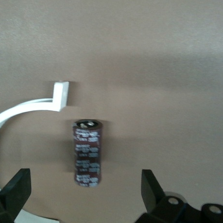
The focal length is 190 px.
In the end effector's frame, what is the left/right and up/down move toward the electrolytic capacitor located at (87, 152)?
1 millimeter to the right; 20 millimeters up
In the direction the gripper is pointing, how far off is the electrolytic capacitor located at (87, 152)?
14 millimeters
